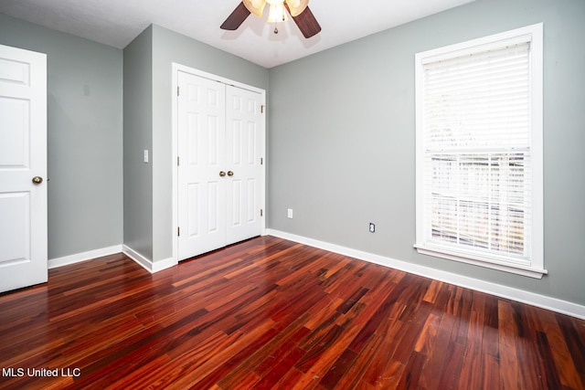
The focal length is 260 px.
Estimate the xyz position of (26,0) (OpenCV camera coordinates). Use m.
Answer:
(-2.29, -1.68, 2.25)

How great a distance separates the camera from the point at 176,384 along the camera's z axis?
52.3 inches

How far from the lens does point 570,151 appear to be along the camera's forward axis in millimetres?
1949

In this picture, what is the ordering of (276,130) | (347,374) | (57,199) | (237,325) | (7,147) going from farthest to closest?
(276,130) > (57,199) > (7,147) > (237,325) > (347,374)

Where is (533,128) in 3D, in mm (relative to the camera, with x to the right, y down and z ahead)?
(1892, -524, 2055)

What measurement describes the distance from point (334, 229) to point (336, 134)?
1.19 metres

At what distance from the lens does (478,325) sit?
6.07 feet

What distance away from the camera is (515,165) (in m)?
2.19

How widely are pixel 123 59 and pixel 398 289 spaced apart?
4015 millimetres

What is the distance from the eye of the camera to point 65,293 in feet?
7.34

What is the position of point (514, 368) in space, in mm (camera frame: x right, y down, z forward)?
(1239, 970, 1462)

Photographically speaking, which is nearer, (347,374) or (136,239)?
(347,374)

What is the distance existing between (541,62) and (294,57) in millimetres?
2540

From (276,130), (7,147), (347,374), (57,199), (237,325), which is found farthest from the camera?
(276,130)

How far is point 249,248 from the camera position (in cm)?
342

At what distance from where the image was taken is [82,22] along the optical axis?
2598 millimetres

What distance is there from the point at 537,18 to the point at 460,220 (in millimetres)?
1699

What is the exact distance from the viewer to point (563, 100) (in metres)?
1.96

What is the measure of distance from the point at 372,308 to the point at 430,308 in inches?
18.0

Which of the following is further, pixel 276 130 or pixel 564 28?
pixel 276 130

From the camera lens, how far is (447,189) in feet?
8.25

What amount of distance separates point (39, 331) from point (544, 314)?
3.60 metres

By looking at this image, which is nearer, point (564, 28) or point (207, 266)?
point (564, 28)
